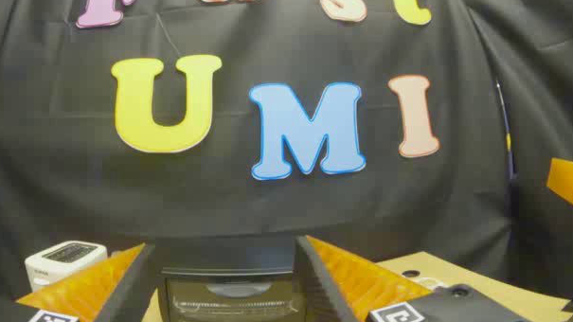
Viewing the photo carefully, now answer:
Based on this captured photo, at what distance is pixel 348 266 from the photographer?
137 mm

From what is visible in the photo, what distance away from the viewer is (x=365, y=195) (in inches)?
38.69

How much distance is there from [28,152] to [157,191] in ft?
1.530

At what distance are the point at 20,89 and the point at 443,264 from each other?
5.202 feet

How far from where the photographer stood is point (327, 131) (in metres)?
0.957

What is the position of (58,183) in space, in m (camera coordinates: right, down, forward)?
(-0.699, 0.114, 0.754)

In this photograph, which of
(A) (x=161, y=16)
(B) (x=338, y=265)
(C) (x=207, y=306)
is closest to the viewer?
(B) (x=338, y=265)

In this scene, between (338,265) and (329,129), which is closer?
(338,265)

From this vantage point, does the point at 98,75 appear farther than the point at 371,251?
No

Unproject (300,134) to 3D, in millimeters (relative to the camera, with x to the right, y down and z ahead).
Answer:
(45, -90, 937)

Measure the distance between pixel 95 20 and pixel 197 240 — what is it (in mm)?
983

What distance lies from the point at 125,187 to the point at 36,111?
434mm

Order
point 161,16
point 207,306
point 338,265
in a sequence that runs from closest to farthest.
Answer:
point 338,265 < point 207,306 < point 161,16

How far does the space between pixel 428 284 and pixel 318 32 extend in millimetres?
1006

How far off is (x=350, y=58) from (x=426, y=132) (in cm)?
41.8

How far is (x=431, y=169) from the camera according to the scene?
1.048m

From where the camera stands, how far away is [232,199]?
89.3 centimetres

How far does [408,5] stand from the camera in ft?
3.587

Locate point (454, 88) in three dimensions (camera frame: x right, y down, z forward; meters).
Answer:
(0.706, -0.288, 1.077)

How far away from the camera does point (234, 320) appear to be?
549 mm

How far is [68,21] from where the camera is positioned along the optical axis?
32.18 inches

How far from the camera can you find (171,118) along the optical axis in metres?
0.873

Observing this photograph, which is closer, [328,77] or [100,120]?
[100,120]
